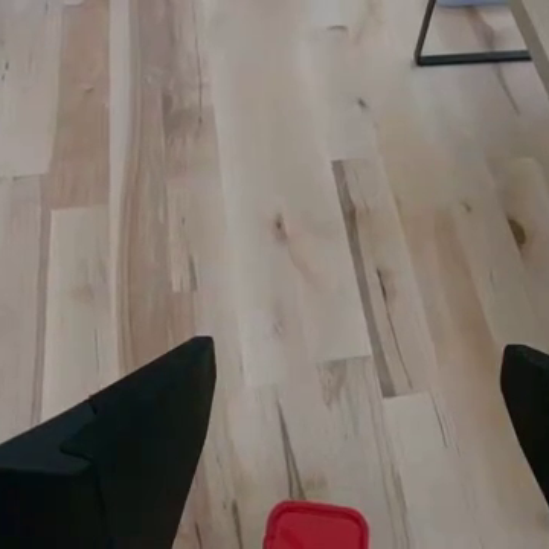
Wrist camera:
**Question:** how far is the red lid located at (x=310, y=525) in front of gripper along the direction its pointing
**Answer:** 76 mm.

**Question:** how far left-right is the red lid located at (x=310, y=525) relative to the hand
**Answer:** Left 13 mm.

